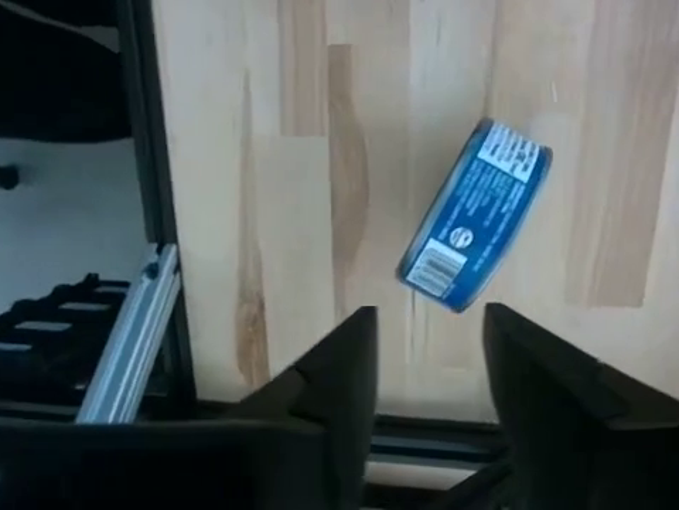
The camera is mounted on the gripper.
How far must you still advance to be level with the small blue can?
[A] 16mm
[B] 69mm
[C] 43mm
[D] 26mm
B

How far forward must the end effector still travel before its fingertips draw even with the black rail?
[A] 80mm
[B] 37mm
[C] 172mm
C

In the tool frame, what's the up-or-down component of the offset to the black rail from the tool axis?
7mm up

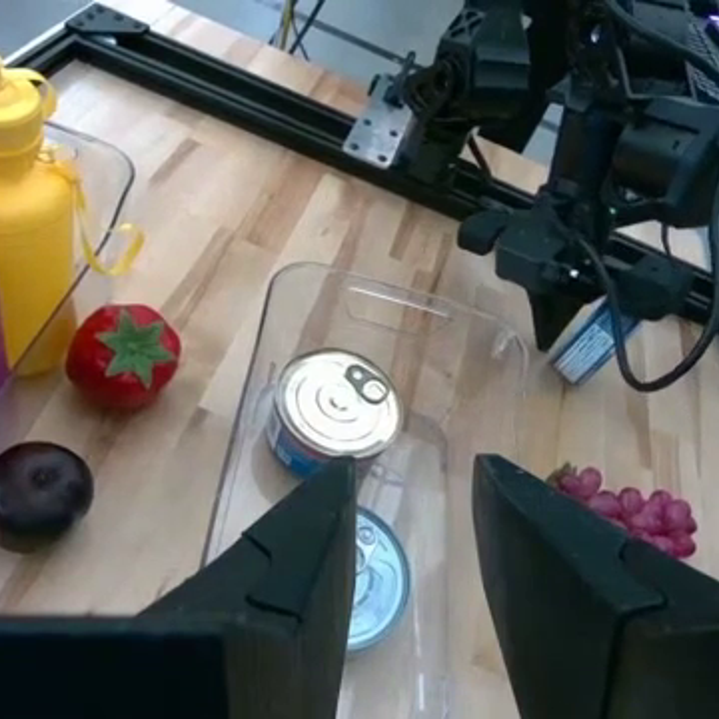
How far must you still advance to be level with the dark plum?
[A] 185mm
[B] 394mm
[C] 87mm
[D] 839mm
A

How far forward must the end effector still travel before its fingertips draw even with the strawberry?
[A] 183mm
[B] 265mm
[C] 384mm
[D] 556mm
B

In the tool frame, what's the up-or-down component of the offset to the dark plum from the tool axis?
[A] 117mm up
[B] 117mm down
B

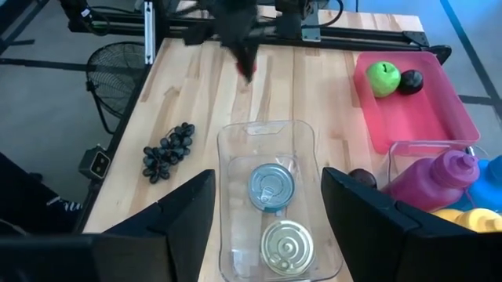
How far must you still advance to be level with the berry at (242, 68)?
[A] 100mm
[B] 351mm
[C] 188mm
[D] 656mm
B

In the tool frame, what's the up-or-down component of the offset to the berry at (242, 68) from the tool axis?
17mm up

